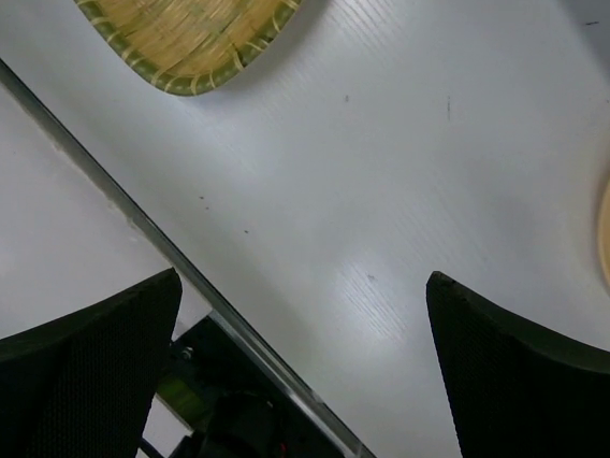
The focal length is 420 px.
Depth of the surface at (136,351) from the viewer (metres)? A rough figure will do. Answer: 0.12 metres.
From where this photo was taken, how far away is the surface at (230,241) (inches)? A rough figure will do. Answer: 14 inches.
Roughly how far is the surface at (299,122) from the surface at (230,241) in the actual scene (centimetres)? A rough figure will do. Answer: 12 centimetres.
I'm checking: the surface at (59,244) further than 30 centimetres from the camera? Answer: Yes.
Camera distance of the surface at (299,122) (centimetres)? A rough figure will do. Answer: 31 centimetres.
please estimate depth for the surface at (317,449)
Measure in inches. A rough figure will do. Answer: 16 inches.
